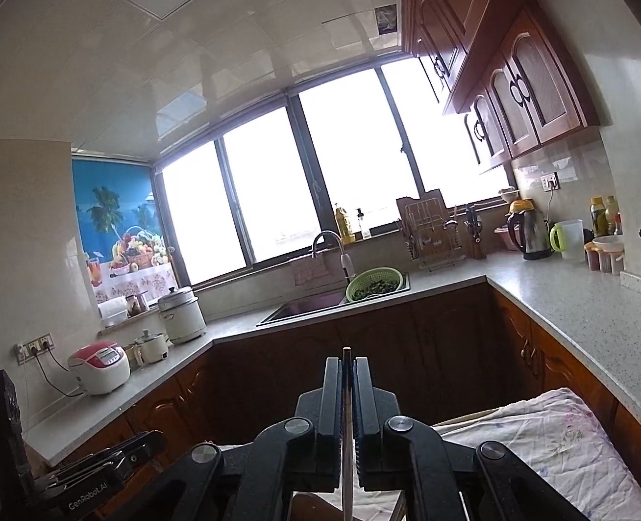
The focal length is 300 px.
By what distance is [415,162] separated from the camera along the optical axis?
1903 mm

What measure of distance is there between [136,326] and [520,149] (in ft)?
7.56

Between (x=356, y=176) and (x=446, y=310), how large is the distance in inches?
46.07

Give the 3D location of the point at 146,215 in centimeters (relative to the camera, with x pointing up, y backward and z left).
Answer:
(40.2, -219.5, 144.7)

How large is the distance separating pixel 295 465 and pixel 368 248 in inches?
70.92

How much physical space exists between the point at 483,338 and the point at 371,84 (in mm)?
1829

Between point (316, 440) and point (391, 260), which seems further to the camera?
point (391, 260)

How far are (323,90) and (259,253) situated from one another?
1.33 metres

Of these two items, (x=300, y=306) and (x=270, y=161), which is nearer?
(x=300, y=306)

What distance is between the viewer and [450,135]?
5.962 ft

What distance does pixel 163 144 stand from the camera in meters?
2.21

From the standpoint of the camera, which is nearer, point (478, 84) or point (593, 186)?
point (593, 186)

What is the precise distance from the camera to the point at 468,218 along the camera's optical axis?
1.48m

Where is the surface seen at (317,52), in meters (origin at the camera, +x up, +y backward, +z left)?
(1.358, -1.633, 0.045)

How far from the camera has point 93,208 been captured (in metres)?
1.67

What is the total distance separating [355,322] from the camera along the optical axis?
4.427 feet

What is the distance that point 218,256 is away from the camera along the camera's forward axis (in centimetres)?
237.1

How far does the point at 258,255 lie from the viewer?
229.9cm

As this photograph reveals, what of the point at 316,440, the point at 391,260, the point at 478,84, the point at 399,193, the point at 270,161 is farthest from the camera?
the point at 270,161

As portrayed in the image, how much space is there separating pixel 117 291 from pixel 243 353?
1.06m

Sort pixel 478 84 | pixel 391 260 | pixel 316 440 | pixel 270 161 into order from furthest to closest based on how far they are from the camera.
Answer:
pixel 270 161
pixel 391 260
pixel 478 84
pixel 316 440

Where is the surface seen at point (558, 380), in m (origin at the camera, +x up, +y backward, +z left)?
(-0.298, -0.555, -0.613)

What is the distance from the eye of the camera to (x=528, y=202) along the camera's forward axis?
4.554 feet
